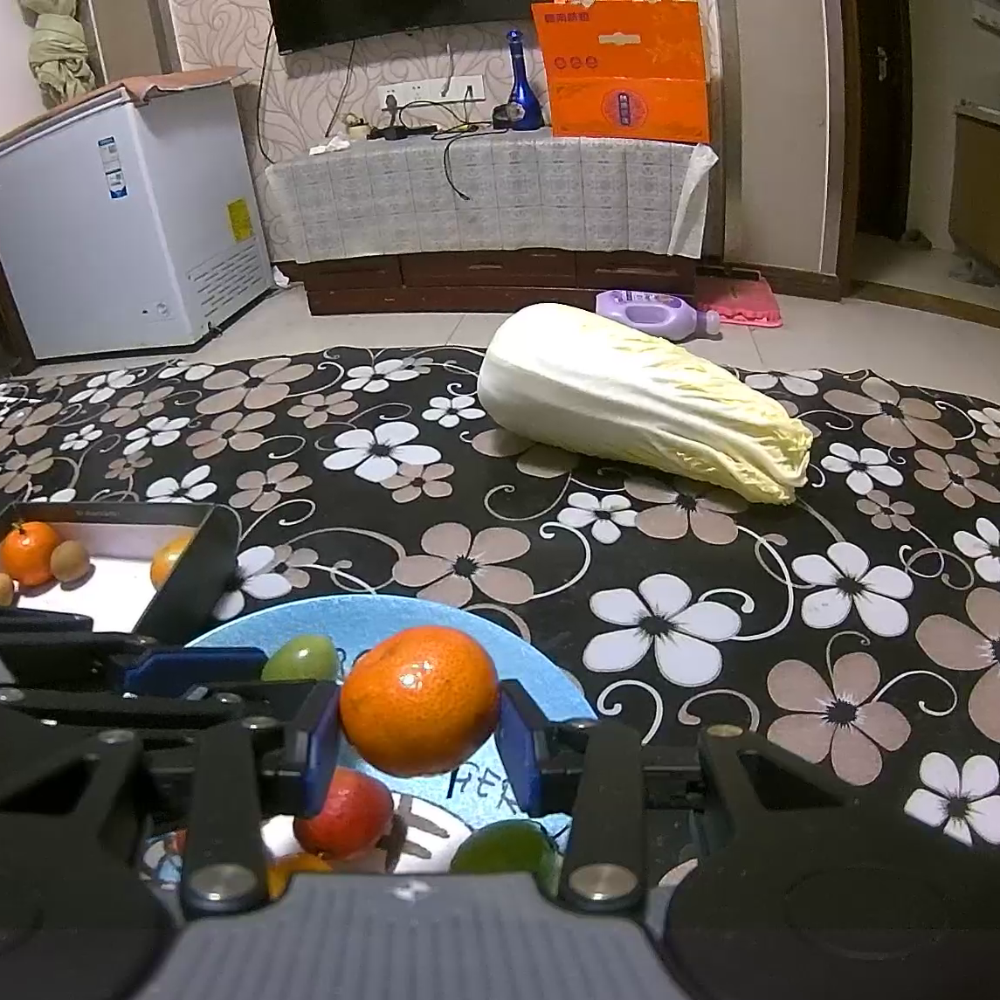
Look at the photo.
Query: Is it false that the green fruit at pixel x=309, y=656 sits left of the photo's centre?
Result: no
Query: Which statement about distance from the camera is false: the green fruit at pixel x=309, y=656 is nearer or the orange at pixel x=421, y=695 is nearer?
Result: the green fruit is nearer
